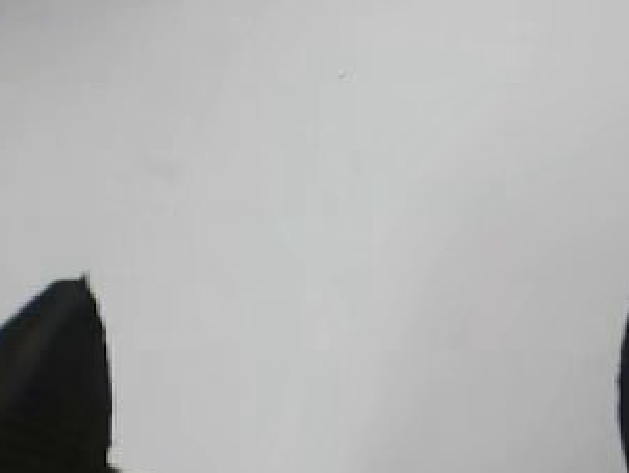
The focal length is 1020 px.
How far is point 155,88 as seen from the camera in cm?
41.7

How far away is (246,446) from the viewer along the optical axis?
0.349 meters

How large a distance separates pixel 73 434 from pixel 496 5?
1.106 ft

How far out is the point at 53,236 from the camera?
15.62 inches

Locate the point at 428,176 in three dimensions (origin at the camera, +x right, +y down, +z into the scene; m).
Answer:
(0.043, -0.023, 0.383)

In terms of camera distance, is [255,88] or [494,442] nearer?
[494,442]

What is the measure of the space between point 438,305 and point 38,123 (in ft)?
0.586

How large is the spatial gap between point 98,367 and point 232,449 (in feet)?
0.768

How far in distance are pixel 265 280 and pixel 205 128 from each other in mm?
72

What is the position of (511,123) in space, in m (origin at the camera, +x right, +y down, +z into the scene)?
(0.076, -0.043, 0.388)

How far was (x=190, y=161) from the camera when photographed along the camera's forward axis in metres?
0.402

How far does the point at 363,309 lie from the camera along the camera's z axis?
364 mm

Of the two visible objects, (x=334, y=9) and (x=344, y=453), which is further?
(x=334, y=9)

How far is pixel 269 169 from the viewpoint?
395mm

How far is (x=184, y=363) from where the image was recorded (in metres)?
0.365

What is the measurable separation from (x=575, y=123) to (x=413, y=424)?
131mm

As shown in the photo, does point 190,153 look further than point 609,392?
Yes

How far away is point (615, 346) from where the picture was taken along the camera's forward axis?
35.0 centimetres

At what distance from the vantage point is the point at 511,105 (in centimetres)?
39.1

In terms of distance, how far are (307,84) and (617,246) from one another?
13.7 centimetres

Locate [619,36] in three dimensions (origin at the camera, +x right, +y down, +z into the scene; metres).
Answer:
(0.123, -0.080, 0.400)
